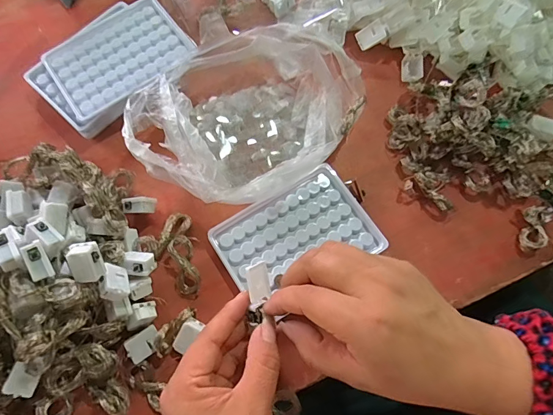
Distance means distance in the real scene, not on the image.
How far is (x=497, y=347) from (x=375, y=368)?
0.077 m

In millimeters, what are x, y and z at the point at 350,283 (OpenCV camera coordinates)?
(44, 46, 233)

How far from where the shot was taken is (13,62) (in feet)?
1.234

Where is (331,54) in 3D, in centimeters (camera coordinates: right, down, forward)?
(5.0, -14.4, 36.1)

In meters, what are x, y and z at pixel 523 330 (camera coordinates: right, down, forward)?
(0.153, 0.077, 0.252)

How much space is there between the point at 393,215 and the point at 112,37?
12.76 inches

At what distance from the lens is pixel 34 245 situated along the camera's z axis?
23.6cm

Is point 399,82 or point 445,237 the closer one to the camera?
point 445,237

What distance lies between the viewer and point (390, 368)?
0.218m

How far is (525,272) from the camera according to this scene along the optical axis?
1.158 ft

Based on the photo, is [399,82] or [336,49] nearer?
[336,49]

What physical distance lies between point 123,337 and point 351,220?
0.218 m

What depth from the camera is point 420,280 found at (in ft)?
0.822

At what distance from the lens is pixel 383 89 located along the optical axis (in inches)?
16.03

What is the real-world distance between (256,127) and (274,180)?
77 mm

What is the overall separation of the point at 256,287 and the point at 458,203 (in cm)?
21.6

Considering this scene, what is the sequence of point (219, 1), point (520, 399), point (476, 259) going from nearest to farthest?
point (520, 399), point (476, 259), point (219, 1)

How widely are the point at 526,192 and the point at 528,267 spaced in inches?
2.63

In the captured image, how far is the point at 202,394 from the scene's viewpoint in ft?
0.754

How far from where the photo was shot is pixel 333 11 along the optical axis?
15.93 inches

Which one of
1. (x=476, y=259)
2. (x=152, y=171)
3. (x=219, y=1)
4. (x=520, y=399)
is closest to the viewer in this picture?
(x=520, y=399)

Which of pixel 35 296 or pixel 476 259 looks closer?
pixel 35 296

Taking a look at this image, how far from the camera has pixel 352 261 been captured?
24.2cm
